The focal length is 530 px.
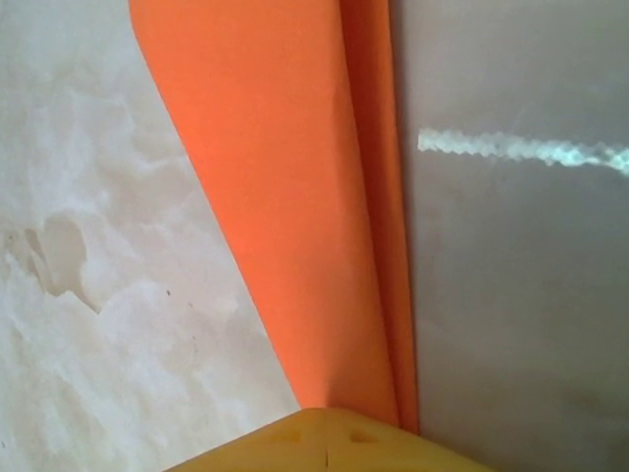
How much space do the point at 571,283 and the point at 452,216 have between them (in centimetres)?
1.8

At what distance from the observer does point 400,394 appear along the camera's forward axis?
0.274ft

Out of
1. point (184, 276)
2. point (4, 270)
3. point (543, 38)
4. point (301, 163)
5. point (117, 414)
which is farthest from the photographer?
point (4, 270)

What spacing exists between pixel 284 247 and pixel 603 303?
49mm

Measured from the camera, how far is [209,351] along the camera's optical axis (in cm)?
11.8

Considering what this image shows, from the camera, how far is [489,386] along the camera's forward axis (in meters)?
0.07

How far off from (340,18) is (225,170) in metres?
0.03

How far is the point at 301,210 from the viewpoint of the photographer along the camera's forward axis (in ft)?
0.28

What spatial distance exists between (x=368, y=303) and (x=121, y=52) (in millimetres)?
83

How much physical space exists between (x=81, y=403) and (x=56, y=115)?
3.52 inches

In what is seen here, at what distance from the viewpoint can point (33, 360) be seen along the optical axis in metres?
0.19

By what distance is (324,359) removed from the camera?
0.292 ft

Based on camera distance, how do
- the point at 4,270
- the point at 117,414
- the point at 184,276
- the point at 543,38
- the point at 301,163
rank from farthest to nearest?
the point at 4,270
the point at 117,414
the point at 184,276
the point at 301,163
the point at 543,38

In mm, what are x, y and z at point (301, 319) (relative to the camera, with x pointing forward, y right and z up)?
(91, -2, -14)

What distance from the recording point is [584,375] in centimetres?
6.6

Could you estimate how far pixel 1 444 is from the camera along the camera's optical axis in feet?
0.76

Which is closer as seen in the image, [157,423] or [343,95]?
[343,95]

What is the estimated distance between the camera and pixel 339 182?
0.260 feet

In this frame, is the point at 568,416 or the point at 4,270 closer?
the point at 568,416

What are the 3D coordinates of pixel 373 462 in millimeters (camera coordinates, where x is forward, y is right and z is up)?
(70, 8, -31)

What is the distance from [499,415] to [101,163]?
10.9 centimetres

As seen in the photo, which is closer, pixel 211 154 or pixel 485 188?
pixel 485 188

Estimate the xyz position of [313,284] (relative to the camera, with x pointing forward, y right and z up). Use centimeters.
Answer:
(8.7, 0.0, -0.8)
